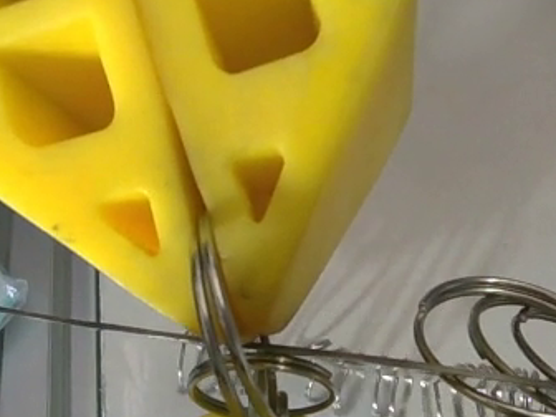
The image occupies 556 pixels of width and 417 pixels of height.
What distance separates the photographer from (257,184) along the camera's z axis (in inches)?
2.47

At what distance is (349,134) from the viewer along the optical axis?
62mm

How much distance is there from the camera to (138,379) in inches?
9.87

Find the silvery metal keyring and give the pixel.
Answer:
[454,399]

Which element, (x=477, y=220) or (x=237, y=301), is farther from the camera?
(x=477, y=220)

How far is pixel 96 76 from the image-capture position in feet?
0.214

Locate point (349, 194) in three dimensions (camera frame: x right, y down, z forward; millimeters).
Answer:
(8, -2, 72)

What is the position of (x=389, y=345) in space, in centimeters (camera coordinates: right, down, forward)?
(4.1, 5.1, 24.4)

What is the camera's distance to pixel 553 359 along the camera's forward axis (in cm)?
23.7

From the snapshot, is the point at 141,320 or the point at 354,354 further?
the point at 141,320

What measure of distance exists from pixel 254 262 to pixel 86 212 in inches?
0.66

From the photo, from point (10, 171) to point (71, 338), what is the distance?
0.219 m

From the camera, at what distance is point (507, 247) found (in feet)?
0.847

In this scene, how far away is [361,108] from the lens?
0.061 m

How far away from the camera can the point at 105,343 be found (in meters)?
0.262

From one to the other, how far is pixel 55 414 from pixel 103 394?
0.020m

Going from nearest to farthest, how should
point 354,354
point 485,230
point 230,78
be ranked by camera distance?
point 230,78 < point 354,354 < point 485,230

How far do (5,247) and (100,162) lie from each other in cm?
25.9
